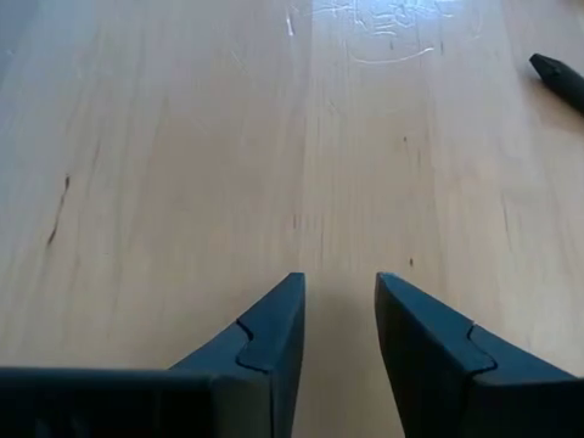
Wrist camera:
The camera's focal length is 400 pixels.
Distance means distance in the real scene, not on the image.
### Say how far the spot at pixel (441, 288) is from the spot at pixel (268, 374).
Close to 0.080 m.

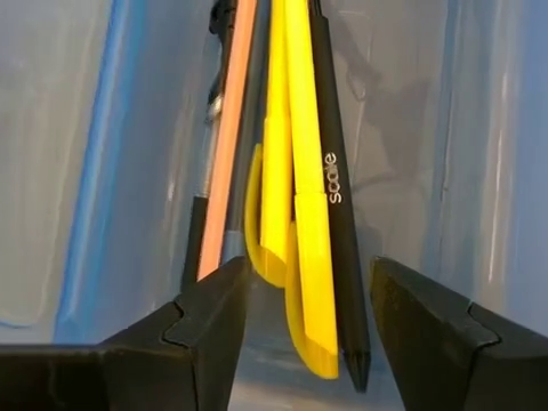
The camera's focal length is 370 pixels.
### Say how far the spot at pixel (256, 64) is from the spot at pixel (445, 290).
Close to 0.110 m.

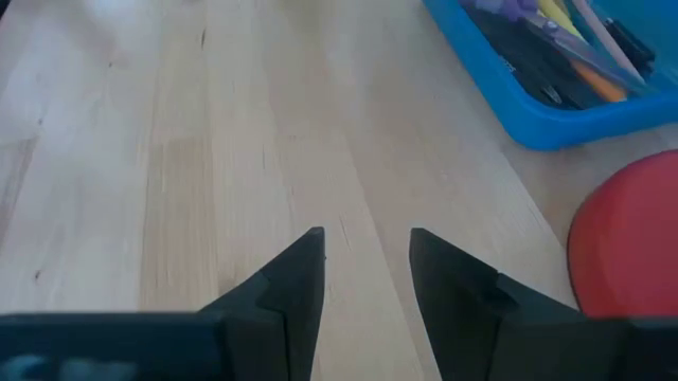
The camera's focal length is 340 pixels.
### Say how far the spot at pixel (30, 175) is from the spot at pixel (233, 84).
Close to 0.170 m.

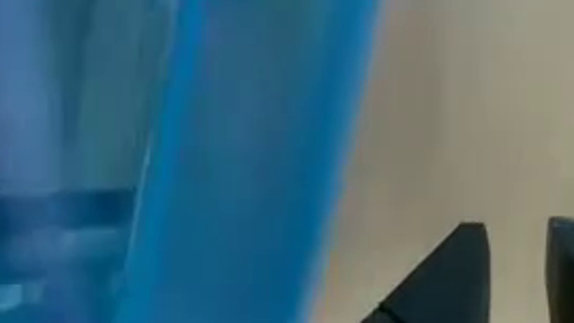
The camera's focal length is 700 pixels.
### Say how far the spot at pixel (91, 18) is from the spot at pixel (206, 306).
Close to 0.056 m.

